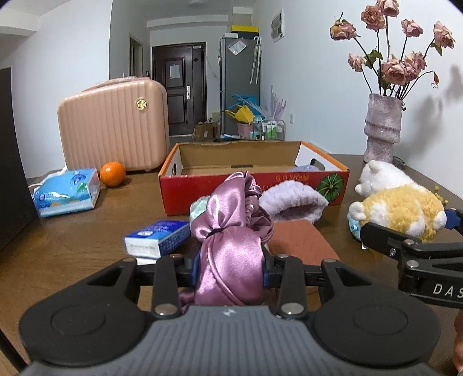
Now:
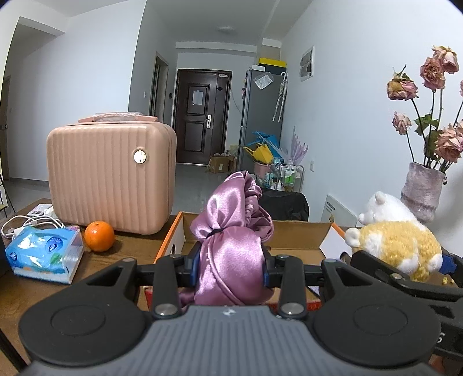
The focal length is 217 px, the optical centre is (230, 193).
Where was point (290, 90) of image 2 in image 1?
[264, 53]
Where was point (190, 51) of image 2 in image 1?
[162, 27]
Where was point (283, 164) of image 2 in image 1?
[264, 121]
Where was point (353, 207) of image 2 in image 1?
[332, 149]
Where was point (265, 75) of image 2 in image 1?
[238, 41]
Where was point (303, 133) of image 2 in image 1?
[280, 90]
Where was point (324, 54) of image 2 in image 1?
[292, 15]
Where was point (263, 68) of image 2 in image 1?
[236, 35]
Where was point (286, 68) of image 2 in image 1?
[258, 32]
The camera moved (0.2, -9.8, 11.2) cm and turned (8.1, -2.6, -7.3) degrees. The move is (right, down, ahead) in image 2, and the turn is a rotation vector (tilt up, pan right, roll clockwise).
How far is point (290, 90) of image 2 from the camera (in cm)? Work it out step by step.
Match in image 1: (264, 53)
Lens distortion: too large to triangulate
Depth by eye ≈ 250.1 cm
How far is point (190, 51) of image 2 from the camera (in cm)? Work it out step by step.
Match in image 1: (162, 27)
Lens distortion: too large to triangulate
Depth by eye ≈ 383.3 cm
